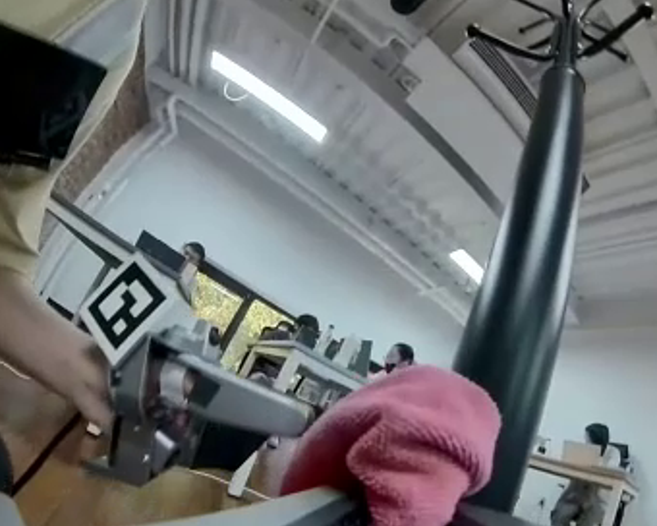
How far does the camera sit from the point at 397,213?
around 12.3 feet
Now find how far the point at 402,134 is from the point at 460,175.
around 1.9 feet
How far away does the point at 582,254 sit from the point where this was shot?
around 7.9 feet
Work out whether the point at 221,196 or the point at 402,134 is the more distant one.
the point at 221,196
